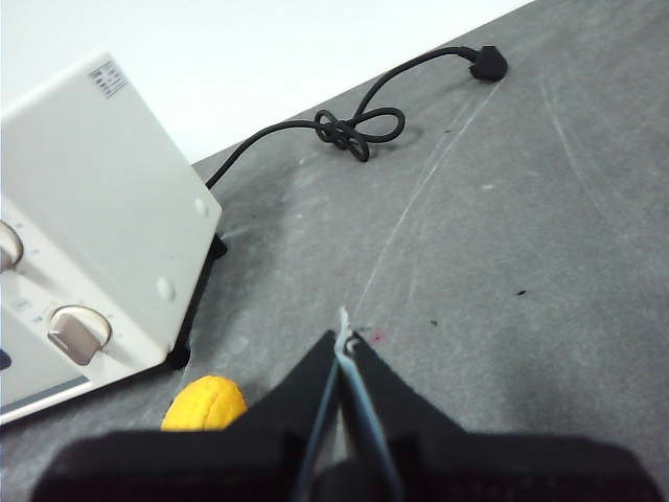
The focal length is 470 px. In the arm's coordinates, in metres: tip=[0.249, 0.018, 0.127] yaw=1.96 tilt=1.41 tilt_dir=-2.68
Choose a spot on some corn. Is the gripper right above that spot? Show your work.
Corn: at (206, 405)
Spot straight below the gripper: below the picture
Offset right in the picture ~ -0.115 m
Offset up in the picture ~ 0.078 m
Picture right, in the arm's axes = (cos(yaw), sin(yaw)) = (cos(1.96), sin(1.96)) = (-0.379, 0.925)
Picture up, in the arm's axes = (-sin(yaw), cos(yaw)) = (-0.925, -0.379)
Move = offset right * picture right + offset up * picture up = -0.115 * (-0.379, 0.925) + 0.078 * (-0.925, -0.379) = (-0.029, -0.136) m
New position = tip + move = (0.249, 0.018) + (-0.029, -0.136) = (0.220, -0.118) m
Length of the move = sqrt((-0.029)**2 + (-0.136)**2) = 0.139 m
Lined up (within 0.02 m)? 0.139 >= 0.02, so no
